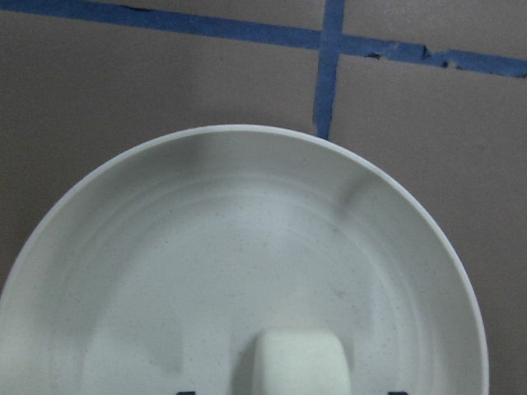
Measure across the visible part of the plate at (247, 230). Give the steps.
True size ≈ 19.0 cm
Edge pixels: (16, 260), (459, 260)
Apparent size = 459 - 16 = 443 px
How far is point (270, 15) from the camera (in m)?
0.198
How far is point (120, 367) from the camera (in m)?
0.181
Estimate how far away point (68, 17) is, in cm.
19.2
